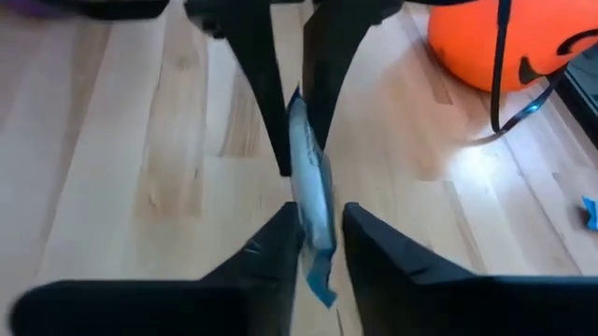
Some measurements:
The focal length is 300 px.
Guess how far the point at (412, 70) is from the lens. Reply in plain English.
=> From where the picture was taken, the point at (412, 70) is about 14 in away.
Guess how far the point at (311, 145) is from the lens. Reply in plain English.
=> From where the picture was taken, the point at (311, 145) is about 5 in away.
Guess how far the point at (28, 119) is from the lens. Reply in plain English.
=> From where the picture was taken, the point at (28, 119) is about 8 in away.
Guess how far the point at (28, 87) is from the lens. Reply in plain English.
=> From where the picture was taken, the point at (28, 87) is about 9 in away.
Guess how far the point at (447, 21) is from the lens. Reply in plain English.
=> From where the picture was taken, the point at (447, 21) is about 13 in away.
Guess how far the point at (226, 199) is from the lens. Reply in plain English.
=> From where the picture was taken, the point at (226, 199) is about 9 in away.
